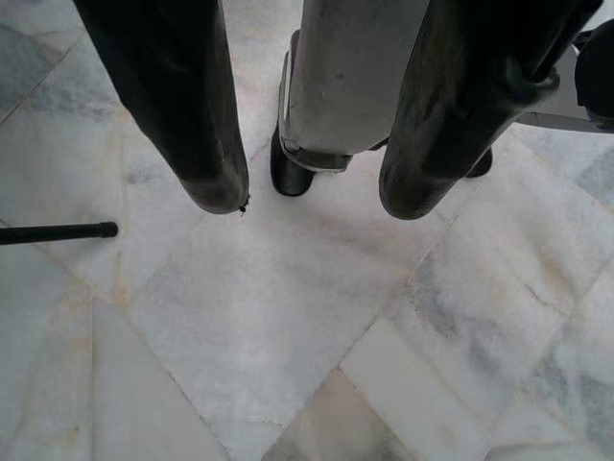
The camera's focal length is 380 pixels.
What's the depth of point <424, 393> in this frame (inches)? Round it. Return JSON.
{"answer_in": 25}

Range to point <558, 353> (inches)? Round it. Return JSON.
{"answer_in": 26}

Tell me if point <145, 299> is beyond 10 in from the camera. Return JSON.
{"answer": true}

